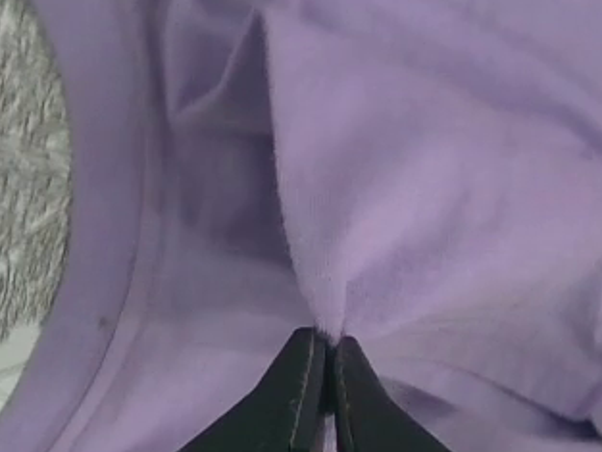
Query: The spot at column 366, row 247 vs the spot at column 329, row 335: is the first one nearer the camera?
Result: no
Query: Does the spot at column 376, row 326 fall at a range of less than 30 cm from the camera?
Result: yes
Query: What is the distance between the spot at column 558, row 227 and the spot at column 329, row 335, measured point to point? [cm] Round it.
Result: 12 cm
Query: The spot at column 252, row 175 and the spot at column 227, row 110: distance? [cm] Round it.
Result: 2 cm
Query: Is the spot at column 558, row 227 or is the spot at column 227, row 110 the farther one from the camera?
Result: the spot at column 558, row 227
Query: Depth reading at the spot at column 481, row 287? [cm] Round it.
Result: 22 cm
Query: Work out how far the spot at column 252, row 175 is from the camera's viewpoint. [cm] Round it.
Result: 21 cm
